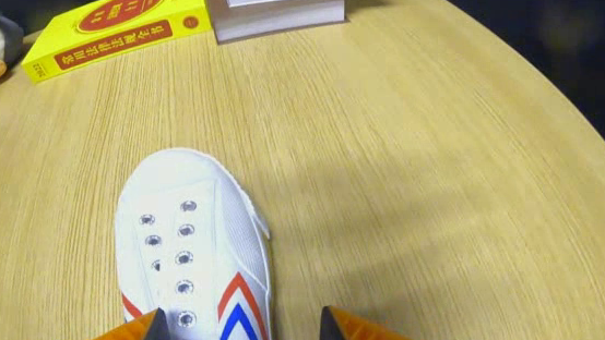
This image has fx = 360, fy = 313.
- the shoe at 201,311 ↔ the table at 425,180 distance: 7.0 inches.
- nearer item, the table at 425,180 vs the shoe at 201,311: The shoe.
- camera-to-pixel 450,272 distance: 7.9 inches.
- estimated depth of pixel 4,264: 8.1 inches.
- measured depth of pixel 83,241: 8.8 inches.
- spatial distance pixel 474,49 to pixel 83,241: 17.2 inches.
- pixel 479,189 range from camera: 9.4 inches.
